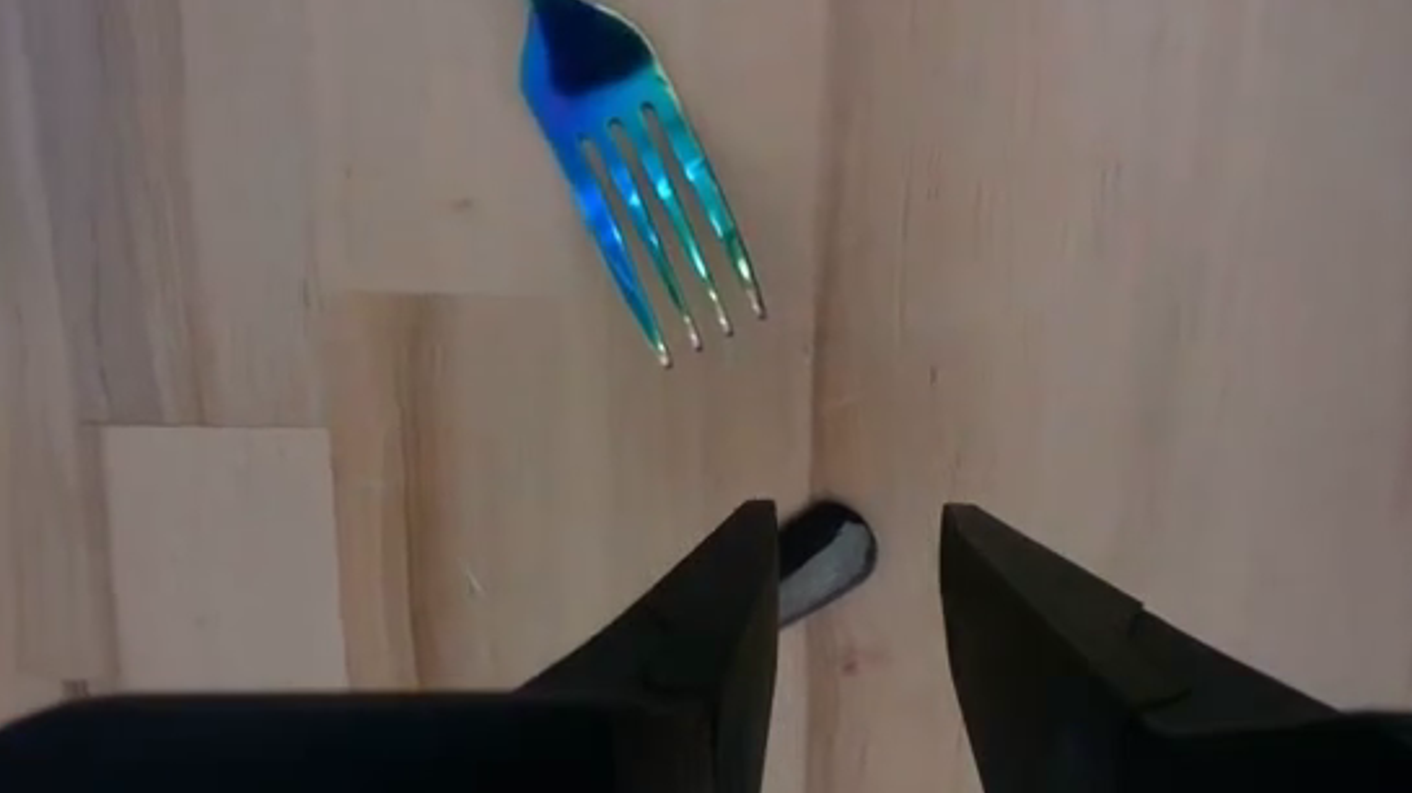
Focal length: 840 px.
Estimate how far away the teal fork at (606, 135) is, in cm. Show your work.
Actual span ≈ 2.5 cm
Edges: (557, 159), (678, 101)
Apparent span = sqrt((678 - 557)^2 + (159 - 101)^2) = 134 px
Distance = focal length * actual span / apparent span = 840 * 2.5 / 134 = 15.7 cm
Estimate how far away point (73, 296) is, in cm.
15.1
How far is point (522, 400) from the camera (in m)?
0.161
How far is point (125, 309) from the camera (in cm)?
15.3
